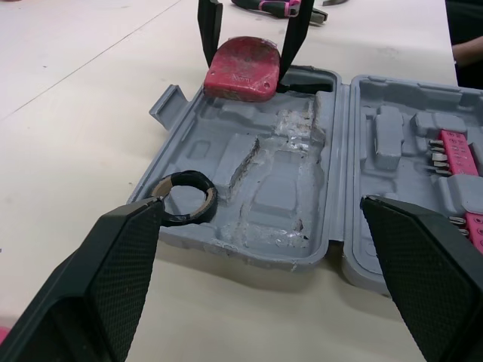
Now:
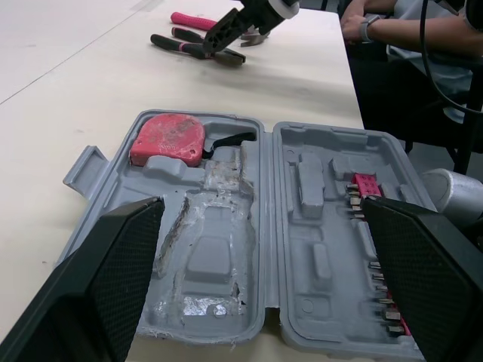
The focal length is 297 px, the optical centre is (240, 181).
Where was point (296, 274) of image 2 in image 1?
[364, 219]
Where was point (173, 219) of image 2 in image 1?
[244, 155]
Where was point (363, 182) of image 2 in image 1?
[450, 138]
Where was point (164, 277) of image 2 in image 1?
[231, 205]
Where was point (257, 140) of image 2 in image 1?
[333, 92]
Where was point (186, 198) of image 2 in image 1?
[257, 140]
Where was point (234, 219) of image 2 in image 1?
[303, 163]
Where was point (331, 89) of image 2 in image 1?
[421, 48]
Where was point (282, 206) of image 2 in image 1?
[355, 153]
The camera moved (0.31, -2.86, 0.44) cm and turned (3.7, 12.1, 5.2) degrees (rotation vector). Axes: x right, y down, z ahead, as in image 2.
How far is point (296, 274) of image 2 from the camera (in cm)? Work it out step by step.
Same point in image 1: (364, 219)
Lens distortion: small
Without the rotation = (364, 219) rotated by (-3.7, -12.1, -5.2) degrees = (300, 228)
Shift in y = 228 − 274 = -46 px
Pixels from centre = 228 − 181 = 47 px
Depth = (focal length × move down − pixels from centre × move ahead) ÷ shift = (297 × (-2.86) − 47 × 0.44) ÷ (-46) = (-849.42 − 20.68) ÷ (-46) = -870.1 ÷ (-46) = 18.9 cm
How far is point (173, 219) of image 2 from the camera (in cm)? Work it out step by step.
Same point in image 1: (244, 155)
Lens distortion: small
Without the rotation = (244, 155) rotated by (-3.7, -12.1, -5.2) degrees = (179, 177)
Shift in y = 177 − 219 = -42 px
Pixels from centre = 177 − 181 = -4 px
Depth = (focal length × move down − pixels from centre × move ahead) ÷ shift = (297 × (-2.86) − (-4) × 0.44) ÷ (-42) = (-849.42 − (-1.76)) ÷ (-42) = -847.66 ÷ (-42) = 20.2 cm
